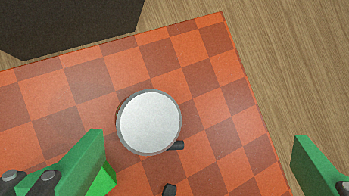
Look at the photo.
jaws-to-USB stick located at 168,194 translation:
Left: 0.05 m / down: 0.21 m / forward: 0.16 m.
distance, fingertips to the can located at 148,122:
0.14 m.
